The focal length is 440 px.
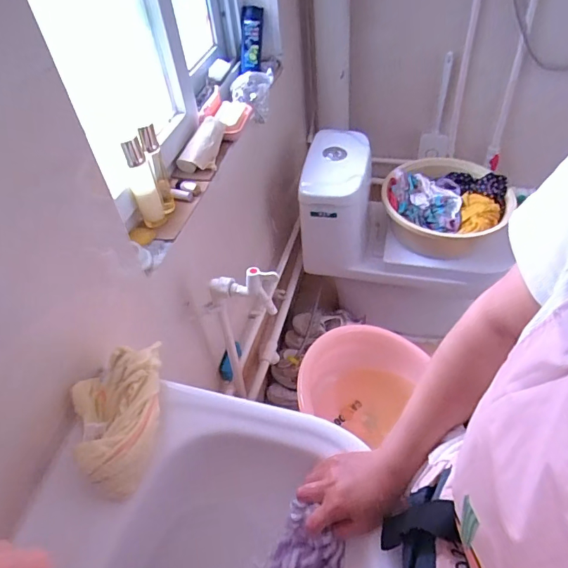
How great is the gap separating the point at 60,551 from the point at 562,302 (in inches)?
22.28

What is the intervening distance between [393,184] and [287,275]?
1.440 feet

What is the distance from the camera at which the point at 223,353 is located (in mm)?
1158

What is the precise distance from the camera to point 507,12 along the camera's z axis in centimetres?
131.7

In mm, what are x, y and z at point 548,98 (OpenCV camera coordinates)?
(878, -615, 1461)

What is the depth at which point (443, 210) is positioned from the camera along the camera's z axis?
128.7cm

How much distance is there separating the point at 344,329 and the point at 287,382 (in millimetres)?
539

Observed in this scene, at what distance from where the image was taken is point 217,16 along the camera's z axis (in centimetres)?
208.5

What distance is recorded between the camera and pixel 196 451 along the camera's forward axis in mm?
576

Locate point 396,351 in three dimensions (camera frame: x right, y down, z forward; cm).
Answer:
(28.4, 17.1, 110.6)

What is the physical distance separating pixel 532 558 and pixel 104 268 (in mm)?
858

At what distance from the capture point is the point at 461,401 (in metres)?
0.43

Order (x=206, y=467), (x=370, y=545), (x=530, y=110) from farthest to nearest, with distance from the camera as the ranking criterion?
(x=530, y=110)
(x=206, y=467)
(x=370, y=545)

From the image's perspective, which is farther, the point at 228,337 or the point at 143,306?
the point at 228,337

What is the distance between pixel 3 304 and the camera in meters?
0.81

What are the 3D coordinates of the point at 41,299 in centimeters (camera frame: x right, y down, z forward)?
(-47.0, 2.9, 85.4)

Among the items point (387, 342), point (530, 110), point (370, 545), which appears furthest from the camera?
point (530, 110)

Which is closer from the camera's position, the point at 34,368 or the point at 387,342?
the point at 34,368

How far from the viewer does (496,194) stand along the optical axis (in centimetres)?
126.0

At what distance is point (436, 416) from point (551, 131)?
1470 mm

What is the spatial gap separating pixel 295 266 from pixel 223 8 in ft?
4.62

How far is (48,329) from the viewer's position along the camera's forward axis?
89.9 centimetres

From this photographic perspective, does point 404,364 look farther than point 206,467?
Yes
